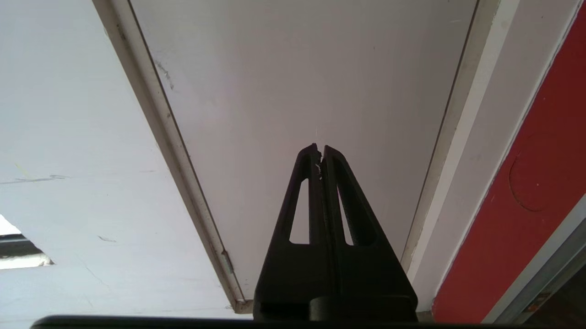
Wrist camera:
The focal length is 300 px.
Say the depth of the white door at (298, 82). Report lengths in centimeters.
About 51.2 cm.

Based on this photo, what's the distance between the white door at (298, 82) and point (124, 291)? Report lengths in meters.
I'd say 0.846 m.

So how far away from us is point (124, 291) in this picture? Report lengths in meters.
0.905 m.

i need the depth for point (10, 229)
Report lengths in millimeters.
I'd say 788 mm.

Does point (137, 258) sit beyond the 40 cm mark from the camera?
Yes.

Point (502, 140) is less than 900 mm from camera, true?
Yes.

